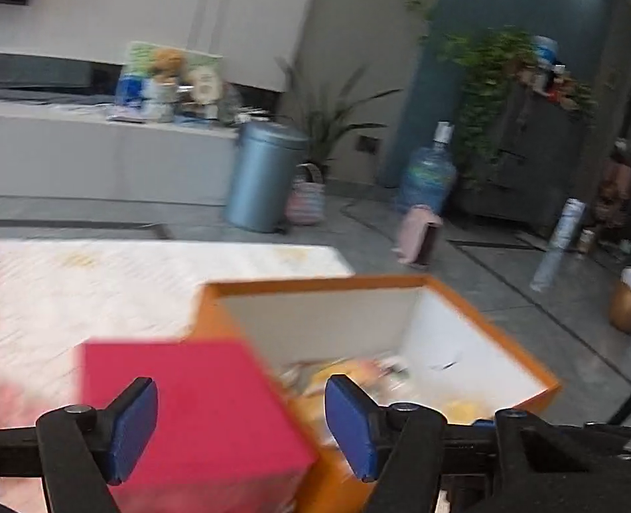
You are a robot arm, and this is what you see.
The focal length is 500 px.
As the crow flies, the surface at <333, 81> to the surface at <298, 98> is 0.20 metres.
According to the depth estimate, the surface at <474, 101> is 2.66 metres from the camera.
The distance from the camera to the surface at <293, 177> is 1.89 metres.
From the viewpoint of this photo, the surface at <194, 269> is 0.63 metres away.
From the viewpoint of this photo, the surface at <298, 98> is 2.24 metres away.
